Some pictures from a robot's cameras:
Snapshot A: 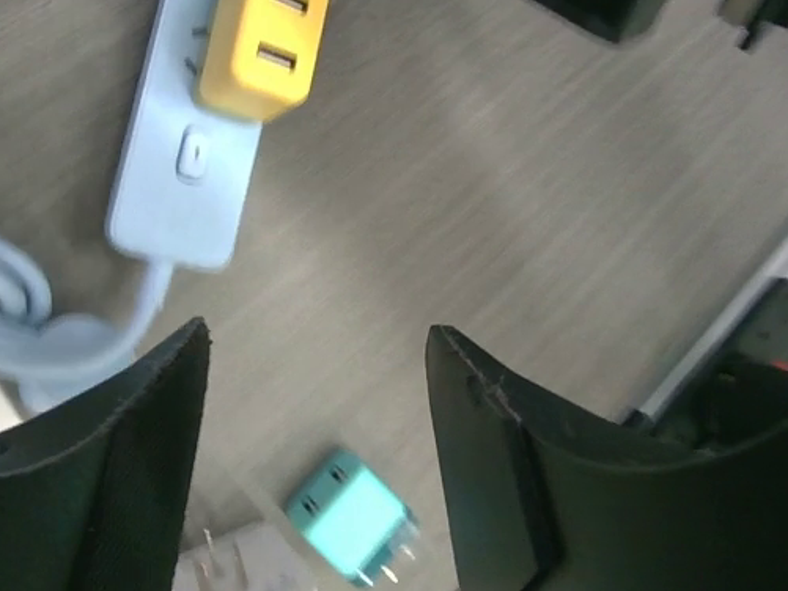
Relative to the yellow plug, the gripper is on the right.
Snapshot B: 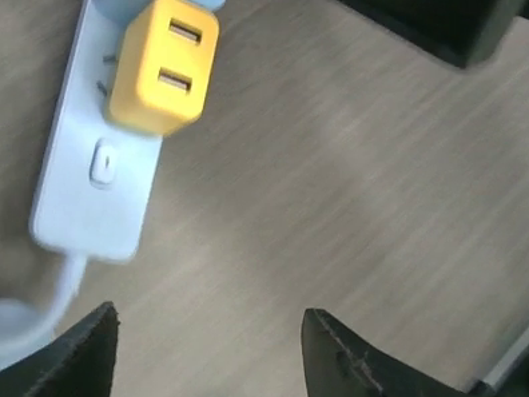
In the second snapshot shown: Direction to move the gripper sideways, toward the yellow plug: left.
